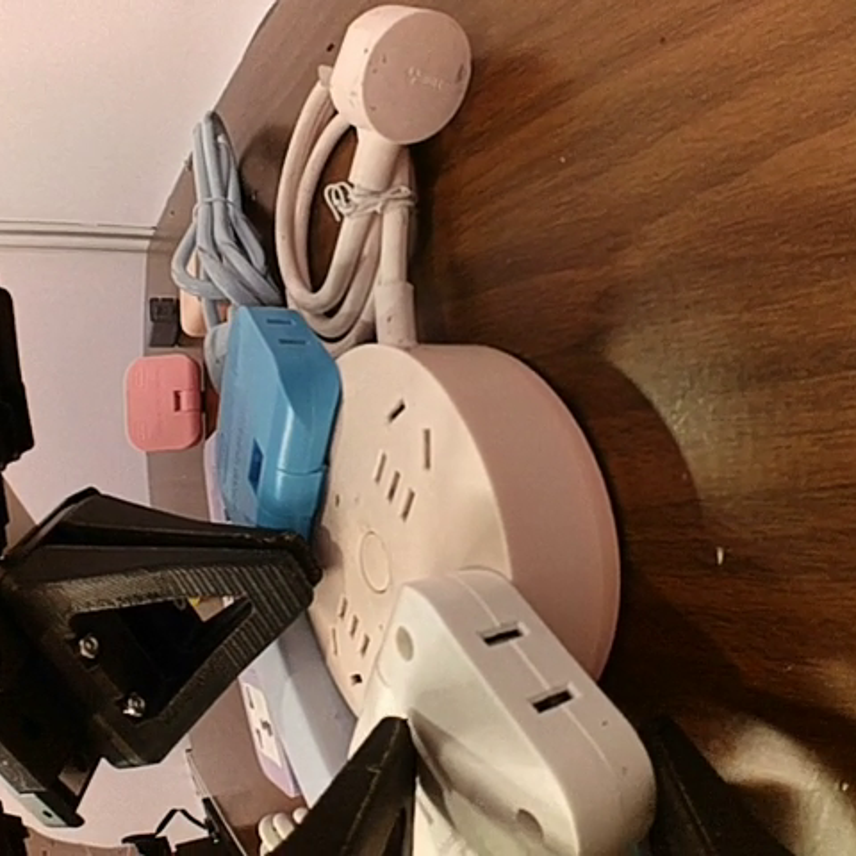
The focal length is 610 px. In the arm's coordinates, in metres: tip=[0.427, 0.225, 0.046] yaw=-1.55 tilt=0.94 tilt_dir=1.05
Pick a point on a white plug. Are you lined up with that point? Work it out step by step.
White plug: pixel (507, 723)
Going straight down, the gripper lands at: (524, 748)
Error right in the picture ≈ 0.013 m, after correcting for the viewing angle (in raw pixels, the point is left of the landing spot)
Error up in the picture ≈ 0.016 m
Picture right, in the arm's axes = (cos(yaw), sin(yaw)) = (cos(-1.55), sin(-1.55)) = (0.021, -1.000)
Picture up, in the arm's axes = (-sin(yaw), cos(yaw)) = (1.000, 0.021)
Move = error right · picture right + error up · picture up = 0.013 · (0.021, -1.000) + 0.016 · (1.000, 0.021) = (0.016, -0.013) m
New position = tip + move = (0.427, 0.225) + (0.016, -0.013) = (0.443, 0.212) m
Length of the move = √(0.016² + (-0.013)²) = 0.021 m
Lined up (within 0.02 m)? 0.021 ≥ 0.02, so no
